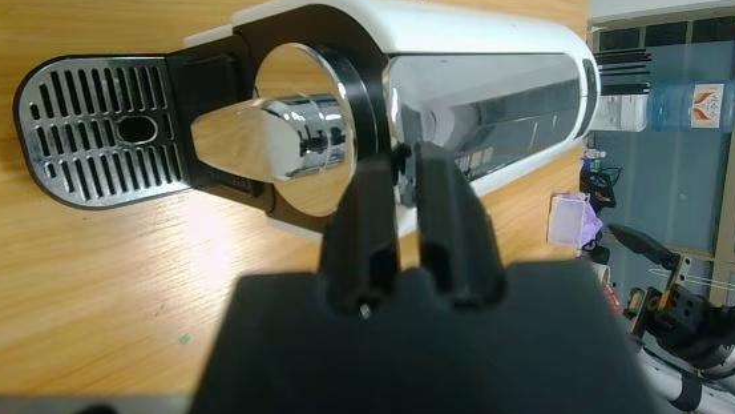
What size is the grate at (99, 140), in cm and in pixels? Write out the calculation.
Actual size ≈ 8.2 cm
Endpoints: (84, 57), (112, 205)
Size in the image = √((112 − 84)² + (205 − 57)²) = 151 px
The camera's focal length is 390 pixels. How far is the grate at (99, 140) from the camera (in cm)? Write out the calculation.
Distance from the camera = focal length × actual size ÷ size in the image = 390 × 8.2 ÷ 151 = 21.2 cm
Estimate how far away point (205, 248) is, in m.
0.298
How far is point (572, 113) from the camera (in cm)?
22.4
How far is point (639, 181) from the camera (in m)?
3.104
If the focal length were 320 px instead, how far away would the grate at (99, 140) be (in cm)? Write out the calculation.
Distance from the camera = focal length × actual size ÷ size in the image = 320 × 8.2 ÷ 151 = 17.4 cm
